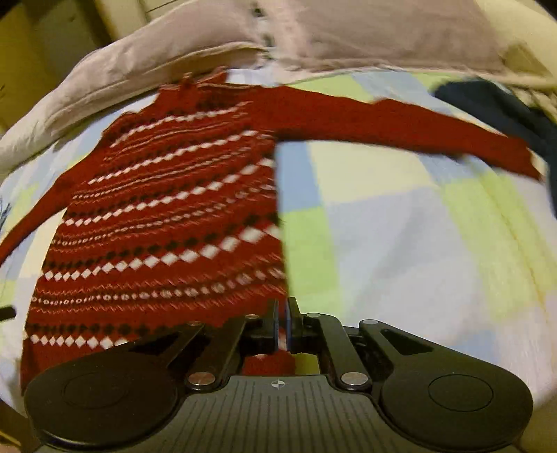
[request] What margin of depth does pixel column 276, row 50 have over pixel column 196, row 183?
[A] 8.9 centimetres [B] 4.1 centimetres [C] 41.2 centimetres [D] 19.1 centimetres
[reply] D
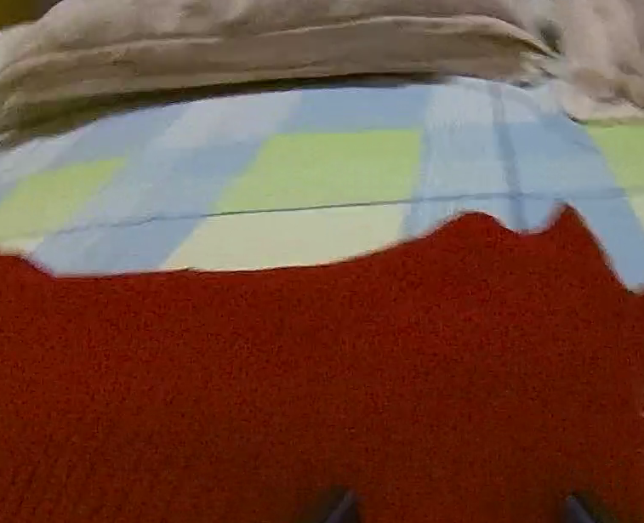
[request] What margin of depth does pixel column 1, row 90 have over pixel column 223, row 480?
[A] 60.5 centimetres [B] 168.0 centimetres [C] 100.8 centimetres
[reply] A
